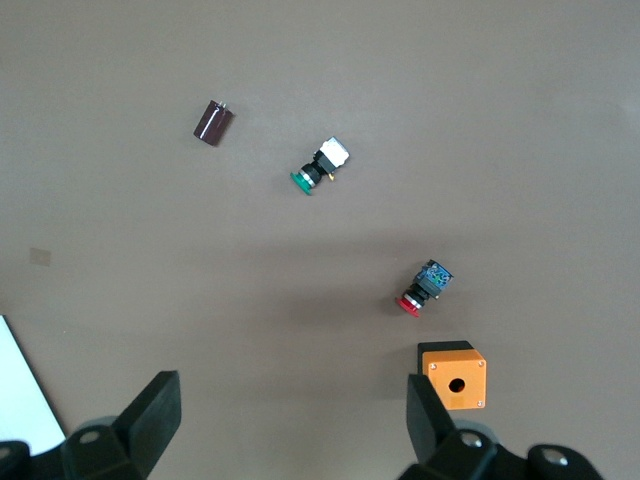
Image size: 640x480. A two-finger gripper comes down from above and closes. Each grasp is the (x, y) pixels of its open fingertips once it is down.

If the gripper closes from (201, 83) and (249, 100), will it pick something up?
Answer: No

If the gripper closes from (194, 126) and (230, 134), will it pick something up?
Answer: Yes

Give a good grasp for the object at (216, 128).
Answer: [[198, 114], [231, 134]]

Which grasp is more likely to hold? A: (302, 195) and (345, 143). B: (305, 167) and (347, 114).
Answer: A

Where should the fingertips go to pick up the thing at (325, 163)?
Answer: [[306, 151], [335, 183]]

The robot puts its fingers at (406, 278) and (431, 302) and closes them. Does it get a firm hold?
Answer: Yes

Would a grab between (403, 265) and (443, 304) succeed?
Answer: Yes

